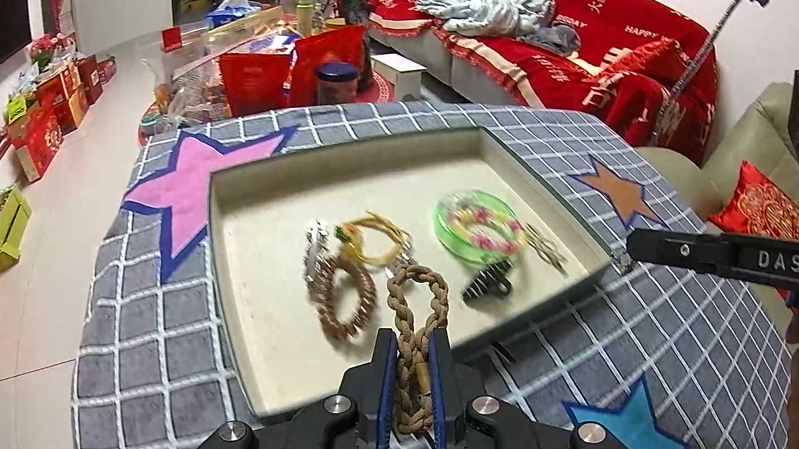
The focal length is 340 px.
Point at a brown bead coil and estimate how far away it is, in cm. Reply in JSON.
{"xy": [334, 328], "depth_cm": 20.4}
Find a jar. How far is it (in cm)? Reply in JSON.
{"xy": [337, 78], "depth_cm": 64.7}
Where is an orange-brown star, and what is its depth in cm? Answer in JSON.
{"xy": [624, 193], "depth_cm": 40.0}
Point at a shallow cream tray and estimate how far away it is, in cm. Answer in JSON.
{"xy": [263, 205], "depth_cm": 27.7}
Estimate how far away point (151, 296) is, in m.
0.201
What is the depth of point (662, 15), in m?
0.965
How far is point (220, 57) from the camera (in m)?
0.551
